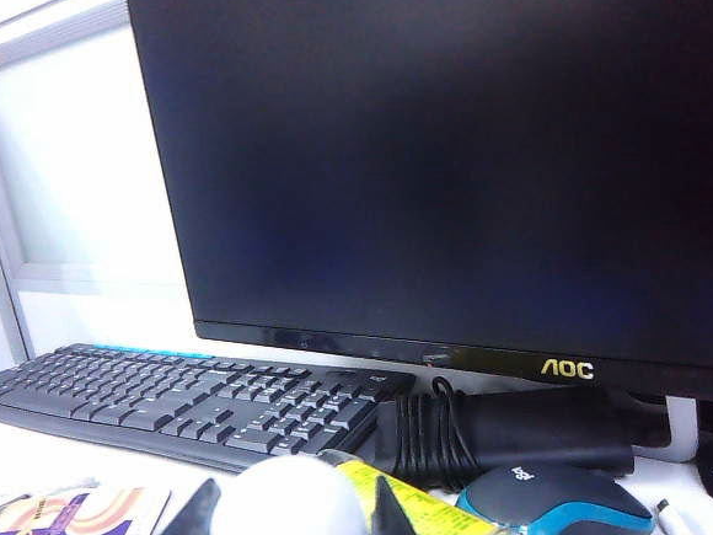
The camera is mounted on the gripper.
**Question:** what depth is the spot at pixel (288, 234) at
**Answer:** 0.347 meters.

**Question:** what depth is the spot at pixel (28, 174) at
**Answer:** 0.663 meters.

**Question:** what depth is the spot at pixel (137, 379) at
**Answer:** 0.505 meters.

**Question:** what depth is the spot at pixel (231, 105) at
**Answer:** 0.343 meters.

**Question:** what depth is the spot at pixel (328, 148) at
**Answer:** 0.313 meters.

**Question:** what depth is the spot at pixel (700, 55) at
**Answer:** 0.213 meters.

